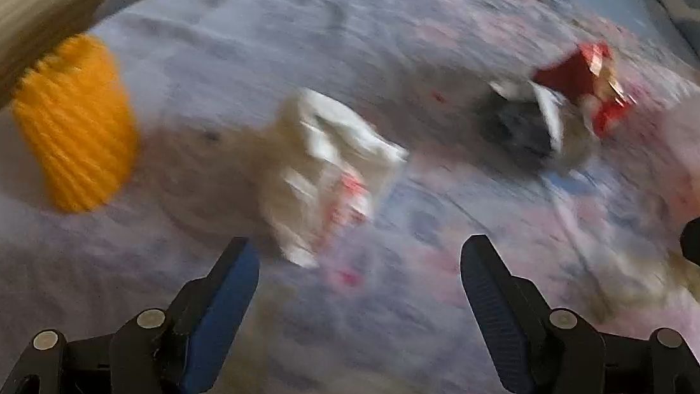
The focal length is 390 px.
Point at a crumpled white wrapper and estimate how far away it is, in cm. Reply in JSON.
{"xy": [324, 163], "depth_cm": 15.4}
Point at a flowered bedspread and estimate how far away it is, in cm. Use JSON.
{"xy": [375, 361], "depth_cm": 13.8}
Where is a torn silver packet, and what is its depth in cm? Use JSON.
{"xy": [528, 125], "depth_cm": 21.4}
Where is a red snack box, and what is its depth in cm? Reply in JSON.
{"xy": [585, 80], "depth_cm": 21.7}
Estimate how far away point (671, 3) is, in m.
0.812
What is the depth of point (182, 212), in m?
0.176
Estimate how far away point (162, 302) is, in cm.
14.2
